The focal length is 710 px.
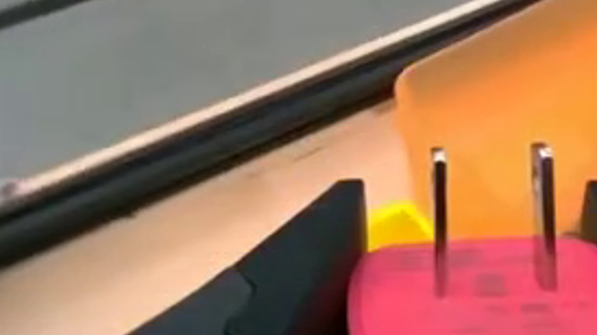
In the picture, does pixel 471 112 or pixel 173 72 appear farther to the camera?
pixel 173 72

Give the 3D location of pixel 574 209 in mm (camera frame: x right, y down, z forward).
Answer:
(131, 21, 324)

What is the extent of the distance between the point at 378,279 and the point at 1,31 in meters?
1.833

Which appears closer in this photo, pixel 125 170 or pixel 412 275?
pixel 412 275

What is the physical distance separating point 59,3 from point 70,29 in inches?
4.28

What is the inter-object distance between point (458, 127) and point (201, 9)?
1.476m

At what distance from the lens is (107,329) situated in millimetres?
313

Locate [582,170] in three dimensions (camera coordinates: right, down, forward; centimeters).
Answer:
(14.1, 0.2, 33.6)

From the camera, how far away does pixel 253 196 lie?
0.345m

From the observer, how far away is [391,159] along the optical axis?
35.2 centimetres

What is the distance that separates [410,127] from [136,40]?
1490 mm

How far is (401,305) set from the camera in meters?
0.078

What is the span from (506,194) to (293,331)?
11.08 inches

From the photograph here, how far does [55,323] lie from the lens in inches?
12.49

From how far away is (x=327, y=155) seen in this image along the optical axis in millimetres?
356

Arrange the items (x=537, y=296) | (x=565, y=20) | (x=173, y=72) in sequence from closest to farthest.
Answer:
(x=537, y=296) → (x=565, y=20) → (x=173, y=72)

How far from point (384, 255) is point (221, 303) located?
2.6cm

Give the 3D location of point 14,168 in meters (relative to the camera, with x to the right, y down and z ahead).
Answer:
(-0.544, -0.004, 1.496)

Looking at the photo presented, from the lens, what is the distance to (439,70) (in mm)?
305

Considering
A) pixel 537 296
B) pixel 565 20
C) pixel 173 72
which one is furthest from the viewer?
pixel 173 72

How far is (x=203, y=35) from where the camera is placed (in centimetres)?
167.5

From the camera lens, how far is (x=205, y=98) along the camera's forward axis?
155.3 centimetres

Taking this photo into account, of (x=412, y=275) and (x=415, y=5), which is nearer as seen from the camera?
(x=412, y=275)
